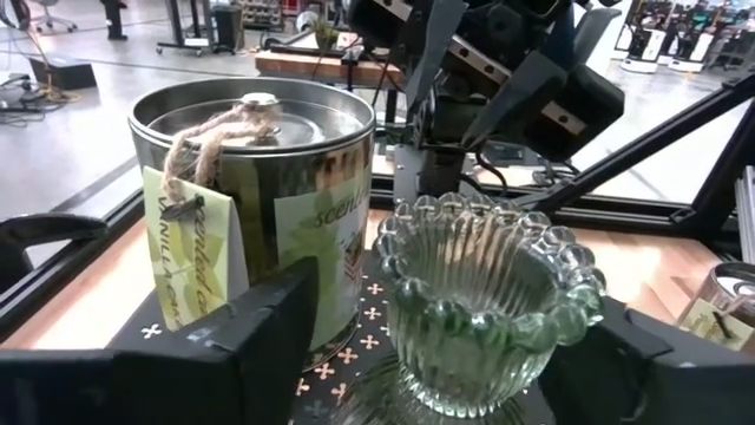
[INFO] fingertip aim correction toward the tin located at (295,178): Left 3 cm and up 3 cm
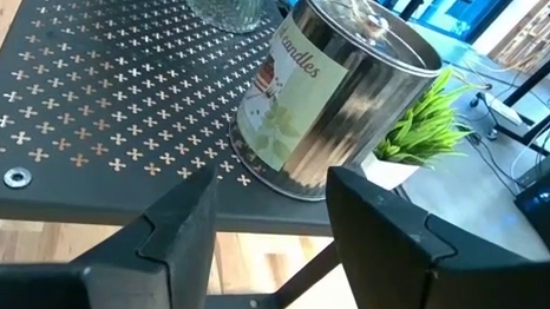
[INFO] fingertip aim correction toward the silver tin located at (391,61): Right 5 cm and up 2 cm
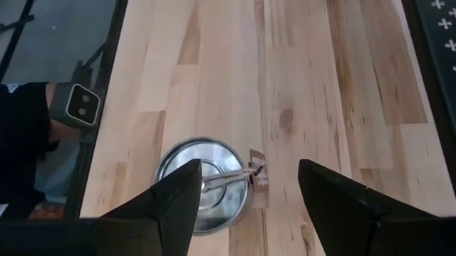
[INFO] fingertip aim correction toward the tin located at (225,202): Left 2 cm and down 6 cm
